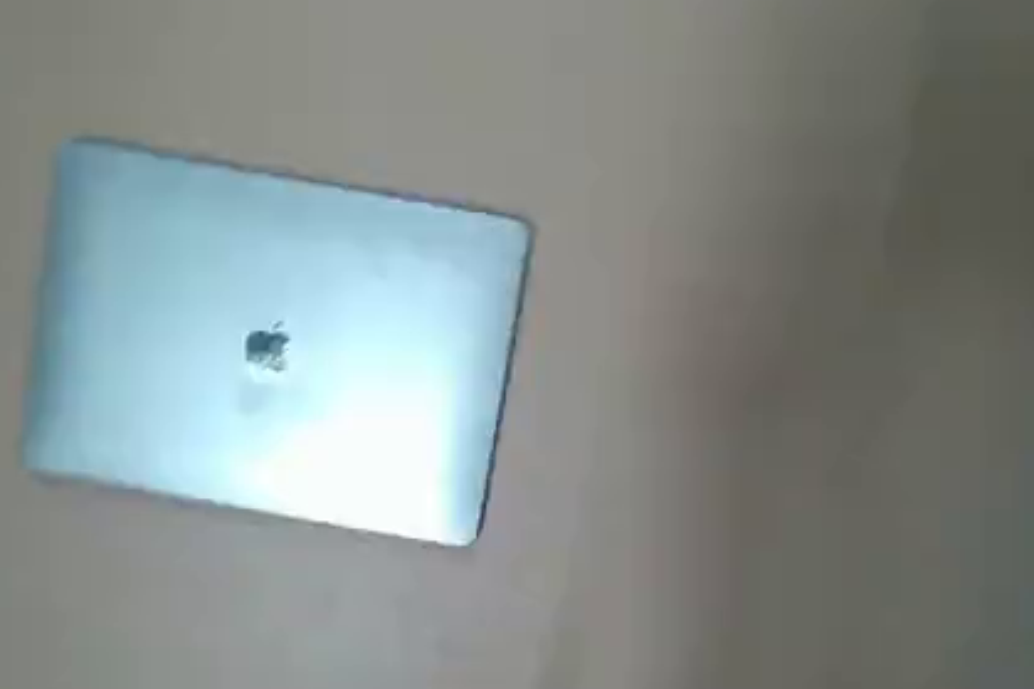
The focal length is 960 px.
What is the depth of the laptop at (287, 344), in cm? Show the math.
Physical size ≈ 30.2 cm
Endpoints: (41, 301), (505, 383)
Size in the image = sqrt((505 - 41)^2 + (383 - 301)^2) = 471 px
Distance = focal length * physical size / size in the image = 960 * 30.2 / 471 = 61.6 cm
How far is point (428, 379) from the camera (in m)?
0.612
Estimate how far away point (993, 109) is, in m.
0.600
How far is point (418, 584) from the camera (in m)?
0.626
